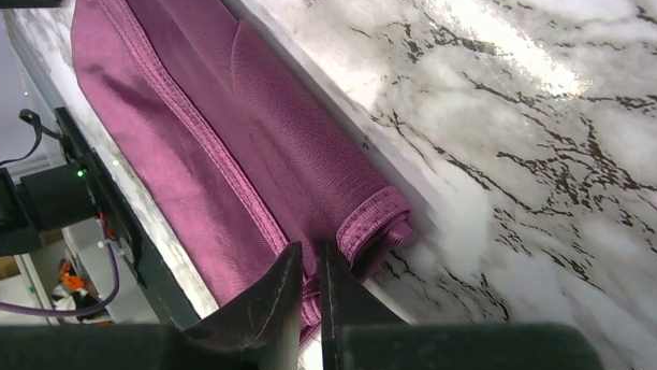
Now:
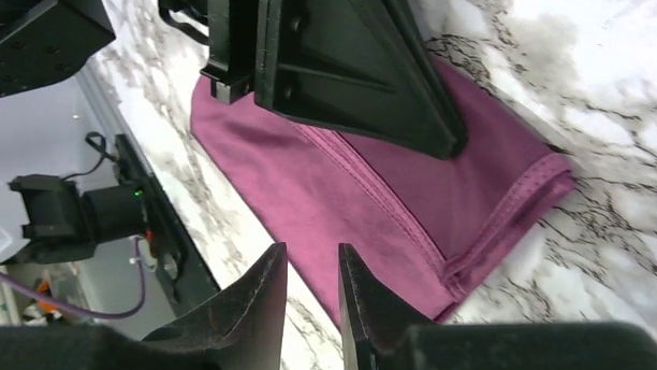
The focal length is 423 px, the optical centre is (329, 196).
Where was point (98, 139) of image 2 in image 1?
[31, 116]
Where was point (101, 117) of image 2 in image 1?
[44, 92]
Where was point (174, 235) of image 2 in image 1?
[123, 216]
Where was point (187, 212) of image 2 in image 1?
[127, 190]
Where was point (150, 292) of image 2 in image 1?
[123, 276]
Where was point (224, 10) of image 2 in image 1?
out of view
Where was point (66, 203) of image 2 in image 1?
out of view
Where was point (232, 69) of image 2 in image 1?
moved
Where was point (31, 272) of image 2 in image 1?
[54, 253]
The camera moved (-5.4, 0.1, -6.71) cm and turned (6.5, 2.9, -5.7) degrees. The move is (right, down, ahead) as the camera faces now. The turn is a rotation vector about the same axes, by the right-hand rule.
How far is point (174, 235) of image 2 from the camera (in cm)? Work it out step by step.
In image 1: (123, 216)
Lens distortion: small
With the camera's turn undone = (123, 216) rotated by (-6.5, -2.9, 5.7) degrees = (90, 243)
Parallax in x = 90 - 174 = -84 px
Pixels from centre = 90 - 329 = -239 px
Depth = (focal length * move right - pixels from centre * move ahead) / parallax = (423 * (-5.4) - (-239) * (-6.71)) / (-84) = (-2284.2 - 1603.69) / (-84) = -3887.89 / (-84) = 46.3 cm
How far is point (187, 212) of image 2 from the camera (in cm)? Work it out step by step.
In image 1: (127, 190)
Lens distortion: small
With the camera's turn undone = (127, 190) rotated by (-6.5, -2.9, 5.7) degrees = (99, 217)
Parallax in x = 99 - 187 = -88 px
Pixels from centre = 99 - 329 = -230 px
Depth = (focal length * move right - pixels from centre * move ahead) / parallax = (423 * (-5.4) - (-230) * (-6.71)) / (-88) = (-2284.2 - 1543.3) / (-88) = -3827.5 / (-88) = 43.5 cm
